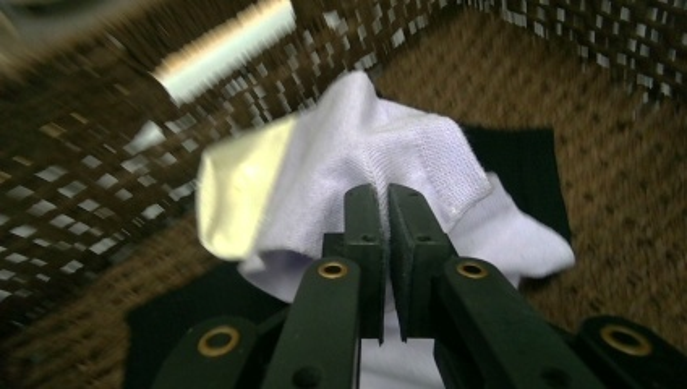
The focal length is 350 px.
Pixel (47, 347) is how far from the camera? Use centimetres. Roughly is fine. 18
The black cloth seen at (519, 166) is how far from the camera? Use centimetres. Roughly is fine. 19
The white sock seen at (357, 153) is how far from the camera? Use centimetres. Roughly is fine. 12
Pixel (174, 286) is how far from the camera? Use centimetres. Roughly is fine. 19
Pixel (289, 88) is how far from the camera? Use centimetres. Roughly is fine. 21
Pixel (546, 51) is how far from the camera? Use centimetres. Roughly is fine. 24
